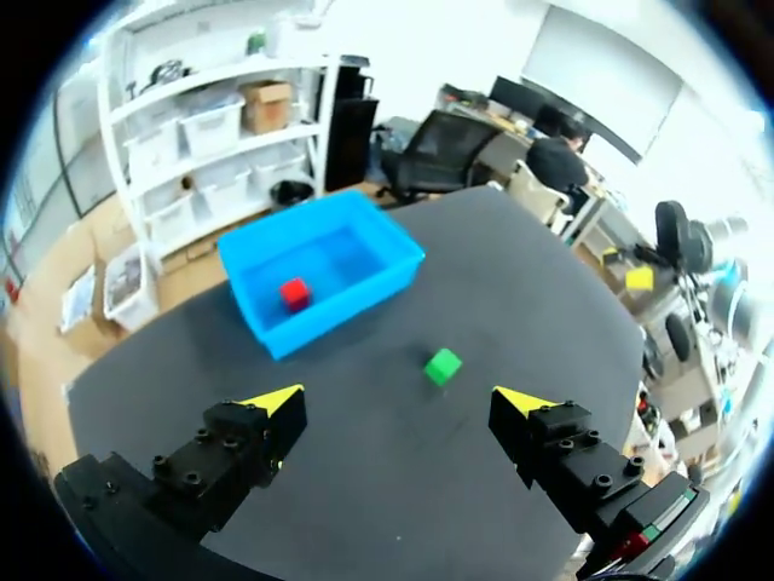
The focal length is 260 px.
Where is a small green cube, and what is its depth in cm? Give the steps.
Pixel: (444, 363)
Opposite edges: (430, 378), (454, 354)
Apparent span = sqrt((454 - 430)**2 + (378 - 354)**2) = 34 px
Physical span ~ 4.1 cm
Depth = focal length * physical span / apparent span = 260 * 4.1 / 34 = 31.4 cm
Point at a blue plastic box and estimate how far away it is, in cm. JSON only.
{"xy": [336, 242], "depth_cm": 39.9}
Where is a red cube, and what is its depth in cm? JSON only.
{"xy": [296, 295], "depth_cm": 29.3}
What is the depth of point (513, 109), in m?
2.011
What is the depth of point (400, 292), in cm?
37.4
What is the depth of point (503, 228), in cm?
56.4
